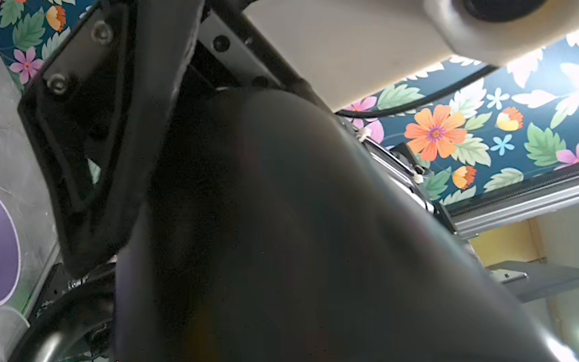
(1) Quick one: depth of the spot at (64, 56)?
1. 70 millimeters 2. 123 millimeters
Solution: 2
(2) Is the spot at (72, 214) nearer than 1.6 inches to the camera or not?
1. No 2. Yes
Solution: 1
